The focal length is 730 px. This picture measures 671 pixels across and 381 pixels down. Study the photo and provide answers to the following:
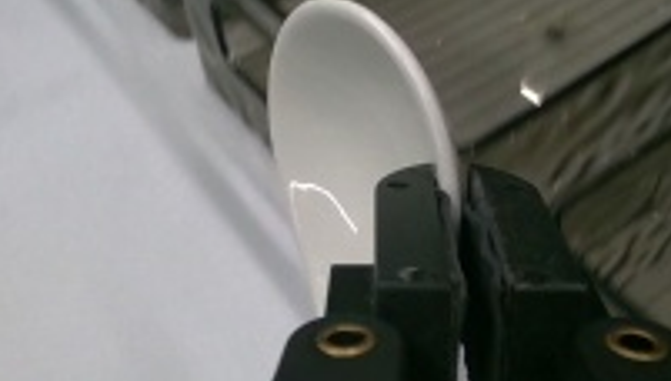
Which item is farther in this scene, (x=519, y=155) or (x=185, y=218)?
(x=185, y=218)

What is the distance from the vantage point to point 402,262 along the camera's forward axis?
7.8 centimetres

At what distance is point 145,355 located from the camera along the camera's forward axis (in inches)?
8.74

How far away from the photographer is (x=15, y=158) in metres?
0.28

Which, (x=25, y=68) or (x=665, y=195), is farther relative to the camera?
(x=25, y=68)

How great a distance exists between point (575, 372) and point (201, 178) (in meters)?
0.21

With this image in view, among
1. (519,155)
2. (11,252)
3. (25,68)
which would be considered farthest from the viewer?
(25,68)

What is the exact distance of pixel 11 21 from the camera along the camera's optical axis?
0.34 metres

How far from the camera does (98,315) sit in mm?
233

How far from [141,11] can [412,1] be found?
0.12m

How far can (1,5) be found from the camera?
0.35 meters

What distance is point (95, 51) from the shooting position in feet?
1.05

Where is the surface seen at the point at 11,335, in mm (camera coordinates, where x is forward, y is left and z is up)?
(232, 100, -45)

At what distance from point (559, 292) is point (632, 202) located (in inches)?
4.38

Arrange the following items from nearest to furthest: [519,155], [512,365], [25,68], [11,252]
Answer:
[512,365] → [519,155] → [11,252] → [25,68]

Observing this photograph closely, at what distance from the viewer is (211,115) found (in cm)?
28.7

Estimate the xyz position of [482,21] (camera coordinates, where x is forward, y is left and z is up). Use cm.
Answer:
(31.1, -6.4, 7.3)

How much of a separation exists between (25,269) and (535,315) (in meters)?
0.21

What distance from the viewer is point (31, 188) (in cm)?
27.1

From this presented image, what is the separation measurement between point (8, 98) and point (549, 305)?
0.28 m

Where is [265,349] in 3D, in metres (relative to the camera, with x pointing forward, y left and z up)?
(0.220, 0.020, -0.047)

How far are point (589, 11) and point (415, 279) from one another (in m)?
0.27
